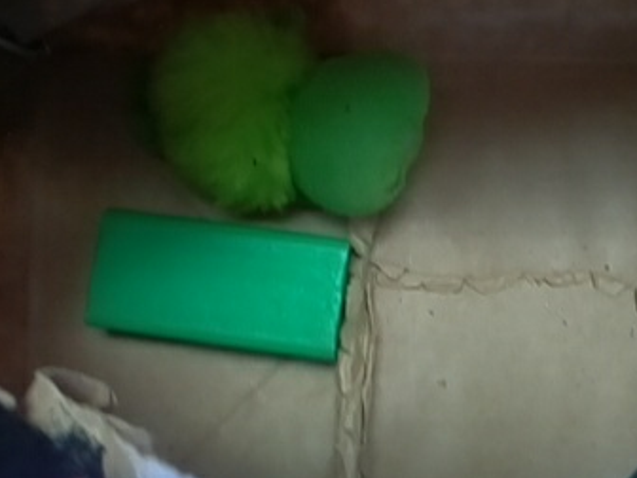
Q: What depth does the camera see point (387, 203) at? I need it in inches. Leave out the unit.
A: 6.3
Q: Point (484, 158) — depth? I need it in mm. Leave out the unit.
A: 161
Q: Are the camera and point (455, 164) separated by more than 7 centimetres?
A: Yes.
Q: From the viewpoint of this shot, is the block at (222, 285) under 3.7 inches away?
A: No.
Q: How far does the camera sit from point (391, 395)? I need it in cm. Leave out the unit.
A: 15.3
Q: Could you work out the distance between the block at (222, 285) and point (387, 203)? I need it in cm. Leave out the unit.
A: 4.6
